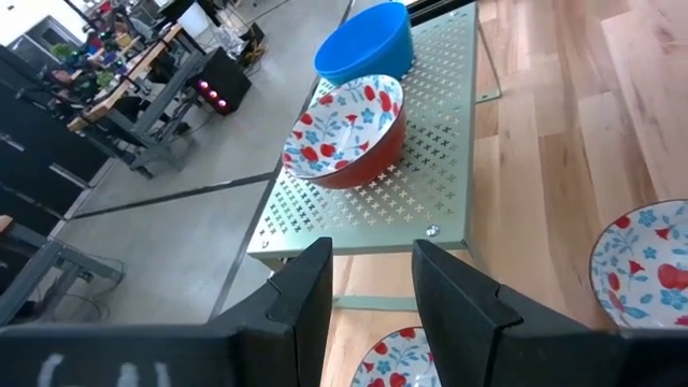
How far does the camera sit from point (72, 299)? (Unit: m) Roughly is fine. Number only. 2.8
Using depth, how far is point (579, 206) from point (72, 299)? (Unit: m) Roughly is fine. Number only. 3.6
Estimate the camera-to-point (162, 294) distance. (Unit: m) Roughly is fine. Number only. 2.2
